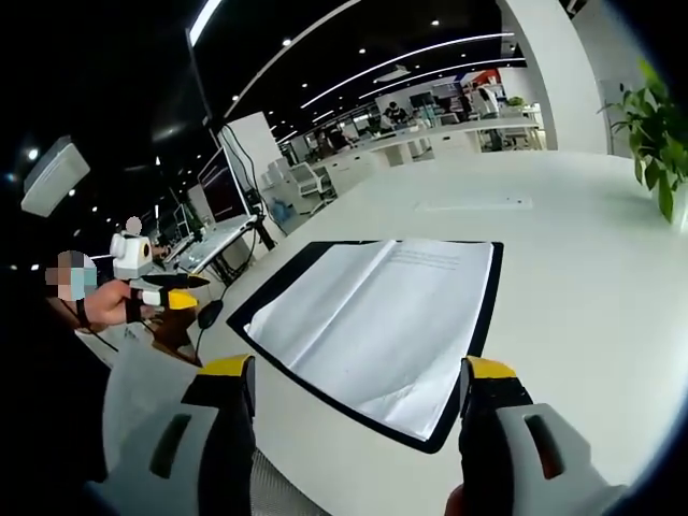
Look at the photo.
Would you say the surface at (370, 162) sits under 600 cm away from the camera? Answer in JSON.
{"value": true}

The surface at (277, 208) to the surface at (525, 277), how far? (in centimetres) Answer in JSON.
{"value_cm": 421.3}

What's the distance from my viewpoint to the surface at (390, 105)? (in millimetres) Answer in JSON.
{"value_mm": 4674}

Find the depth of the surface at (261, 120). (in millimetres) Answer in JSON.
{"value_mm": 3991}

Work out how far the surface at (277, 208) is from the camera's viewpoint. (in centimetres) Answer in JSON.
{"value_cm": 398.3}

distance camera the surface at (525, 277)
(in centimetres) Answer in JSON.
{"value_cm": 24.1}

